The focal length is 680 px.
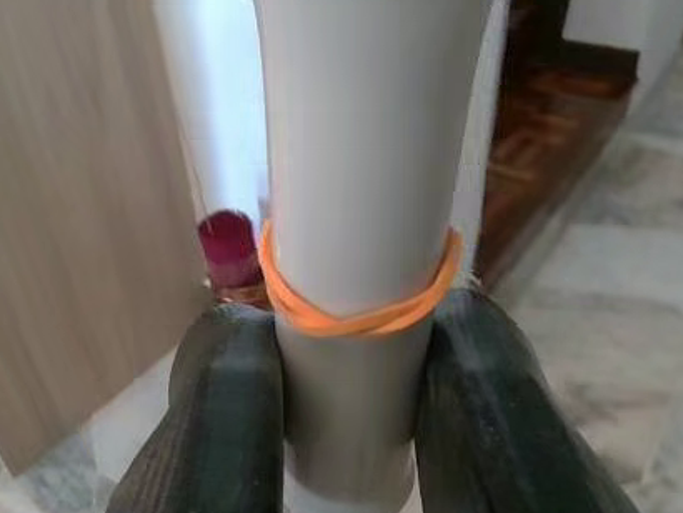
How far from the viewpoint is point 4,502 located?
956 mm

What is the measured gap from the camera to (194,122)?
1038 mm

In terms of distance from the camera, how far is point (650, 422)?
105.8cm

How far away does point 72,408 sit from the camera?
1.048 m

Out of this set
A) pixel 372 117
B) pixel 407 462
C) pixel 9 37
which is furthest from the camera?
pixel 9 37

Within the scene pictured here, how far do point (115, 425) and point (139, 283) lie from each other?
0.234m

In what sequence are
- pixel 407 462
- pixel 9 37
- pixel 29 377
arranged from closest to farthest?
pixel 407 462 → pixel 9 37 → pixel 29 377

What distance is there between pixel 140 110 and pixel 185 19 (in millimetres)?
145

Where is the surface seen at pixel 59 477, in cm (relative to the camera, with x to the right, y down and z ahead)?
(-43.0, 33.5, 99.1)

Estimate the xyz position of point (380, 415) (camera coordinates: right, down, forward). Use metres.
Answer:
(0.005, 0.020, 0.086)

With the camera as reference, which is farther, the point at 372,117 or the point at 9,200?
the point at 9,200

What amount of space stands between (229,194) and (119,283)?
0.737 ft

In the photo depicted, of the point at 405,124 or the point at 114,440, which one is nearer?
the point at 405,124

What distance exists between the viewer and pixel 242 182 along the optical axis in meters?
1.046

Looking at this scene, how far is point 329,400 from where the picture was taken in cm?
8.3

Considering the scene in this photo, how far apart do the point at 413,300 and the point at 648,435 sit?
3.597ft

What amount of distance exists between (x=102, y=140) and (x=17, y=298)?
248 mm

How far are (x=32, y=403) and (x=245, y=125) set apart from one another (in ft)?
1.706

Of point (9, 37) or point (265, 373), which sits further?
point (9, 37)

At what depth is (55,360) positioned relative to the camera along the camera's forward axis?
3.251ft

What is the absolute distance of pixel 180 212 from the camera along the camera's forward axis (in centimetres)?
111.9

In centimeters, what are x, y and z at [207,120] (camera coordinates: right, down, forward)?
(-20.1, -20.2, 101.8)

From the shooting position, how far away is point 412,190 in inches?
2.66
